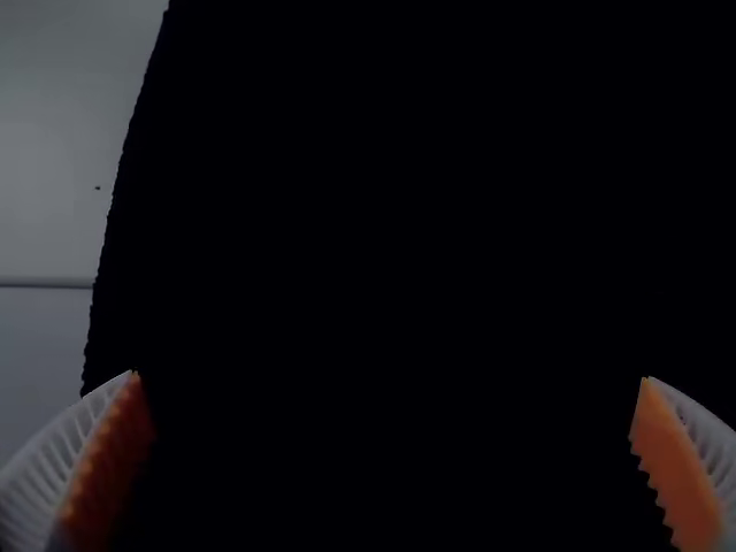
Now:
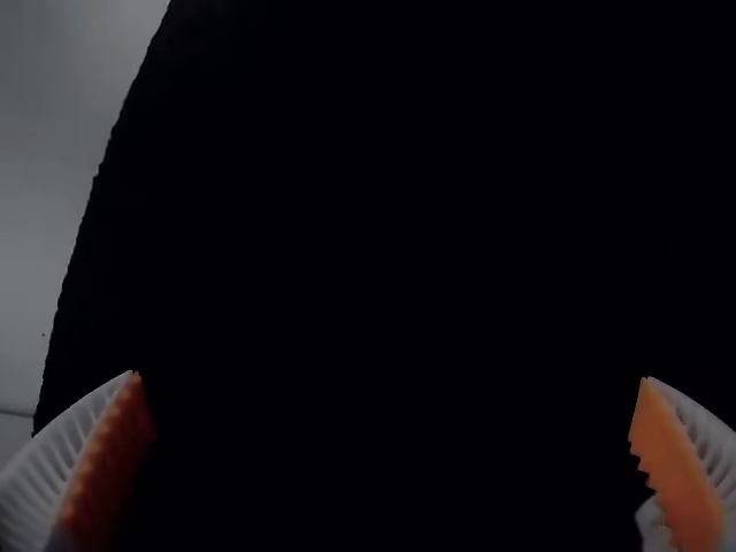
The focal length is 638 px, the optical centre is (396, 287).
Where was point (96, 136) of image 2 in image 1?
out of view
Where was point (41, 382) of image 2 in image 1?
[102, 243]
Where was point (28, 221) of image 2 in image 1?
[76, 65]
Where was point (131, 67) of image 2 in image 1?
out of view
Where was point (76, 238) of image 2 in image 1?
[142, 77]
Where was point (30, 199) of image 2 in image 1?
[78, 43]
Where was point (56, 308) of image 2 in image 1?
[119, 156]
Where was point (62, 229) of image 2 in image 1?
[122, 70]
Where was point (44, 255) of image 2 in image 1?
[99, 99]
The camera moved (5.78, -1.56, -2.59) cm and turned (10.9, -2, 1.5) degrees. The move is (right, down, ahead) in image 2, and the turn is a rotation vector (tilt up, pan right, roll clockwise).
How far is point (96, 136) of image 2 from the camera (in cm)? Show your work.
In image 1: out of view, so can't triangulate
Depth ≈ 31.7 cm
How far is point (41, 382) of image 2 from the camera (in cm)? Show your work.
In image 1: (102, 243)
Lens distortion: too large to triangulate
Depth ≈ 23.8 cm
